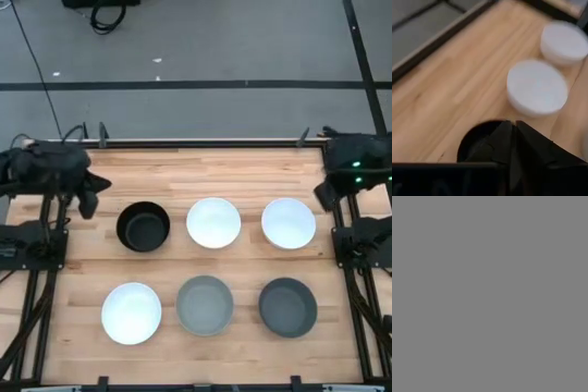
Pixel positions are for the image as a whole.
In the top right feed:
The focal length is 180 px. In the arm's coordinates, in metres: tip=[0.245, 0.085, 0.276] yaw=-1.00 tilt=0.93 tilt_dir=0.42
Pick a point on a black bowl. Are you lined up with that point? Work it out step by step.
Black bowl: at (469, 142)
Going straight down, the gripper lands at: (476, 186)
Gap right in the picture ≈ -0.021 m
Gap up in the picture ≈ 0.078 m
Picture right, in the arm's axes = (cos(yaw), sin(yaw)) = (cos(-1.00), sin(-1.00)) = (0.540, -0.841)
Picture up, in the arm's axes = (-sin(yaw), cos(yaw)) = (0.841, 0.540)
Move = gap right × picture right + gap up × picture up = -0.021 × (0.540, -0.841) + 0.078 × (0.841, 0.540) = (0.054, 0.060) m
Target = tip + move = (0.245, 0.085) + (0.054, 0.060) = (0.299, 0.145) m
Length of the move = √(0.054² + 0.060²) = 0.081 m
Lined up (within 0.02 m)? 0.081 ≥ 0.02, so no
